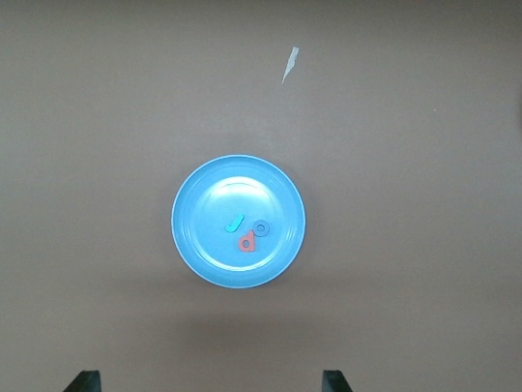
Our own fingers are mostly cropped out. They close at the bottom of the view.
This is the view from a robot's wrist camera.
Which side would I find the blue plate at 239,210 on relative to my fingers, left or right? Easy: right.
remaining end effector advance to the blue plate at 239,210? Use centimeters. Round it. It's 41 centimeters.
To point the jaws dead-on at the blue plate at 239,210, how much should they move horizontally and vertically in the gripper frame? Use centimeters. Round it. Shift 1 centimeter right and 7 centimeters up.
